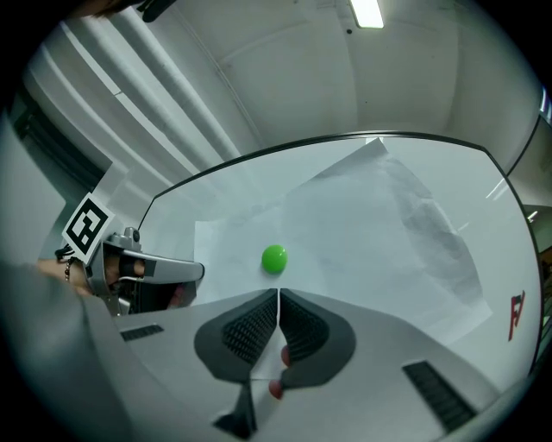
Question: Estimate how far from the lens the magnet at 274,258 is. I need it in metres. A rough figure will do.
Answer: 0.13 metres

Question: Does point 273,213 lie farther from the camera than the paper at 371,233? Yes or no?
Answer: Yes

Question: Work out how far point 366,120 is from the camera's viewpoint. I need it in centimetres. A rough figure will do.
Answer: 131 centimetres

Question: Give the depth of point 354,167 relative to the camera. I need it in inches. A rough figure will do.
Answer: 6 inches

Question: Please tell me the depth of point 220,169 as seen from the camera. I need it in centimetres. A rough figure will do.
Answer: 30 centimetres

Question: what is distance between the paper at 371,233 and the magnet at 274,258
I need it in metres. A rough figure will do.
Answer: 0.10 metres

